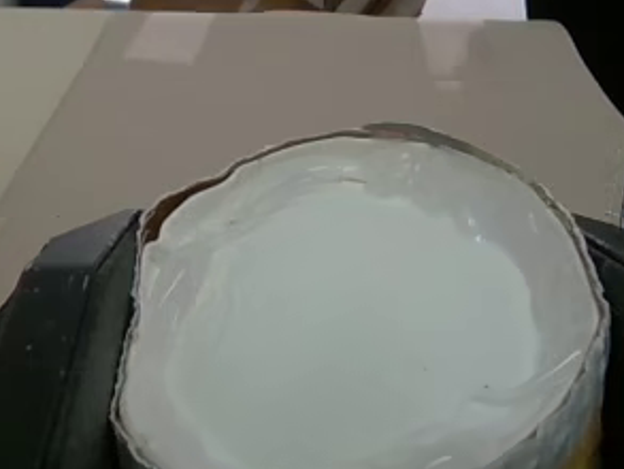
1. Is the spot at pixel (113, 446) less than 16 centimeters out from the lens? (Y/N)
Y
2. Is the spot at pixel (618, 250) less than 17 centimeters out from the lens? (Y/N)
Y
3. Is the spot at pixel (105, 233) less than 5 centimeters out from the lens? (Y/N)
N
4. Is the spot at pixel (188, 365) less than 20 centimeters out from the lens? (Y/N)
Y
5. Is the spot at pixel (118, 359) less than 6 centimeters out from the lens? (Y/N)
N
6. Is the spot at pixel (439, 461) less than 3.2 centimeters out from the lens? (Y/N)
N
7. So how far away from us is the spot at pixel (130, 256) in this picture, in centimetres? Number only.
8.8
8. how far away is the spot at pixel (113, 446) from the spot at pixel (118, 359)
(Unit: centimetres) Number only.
0.8
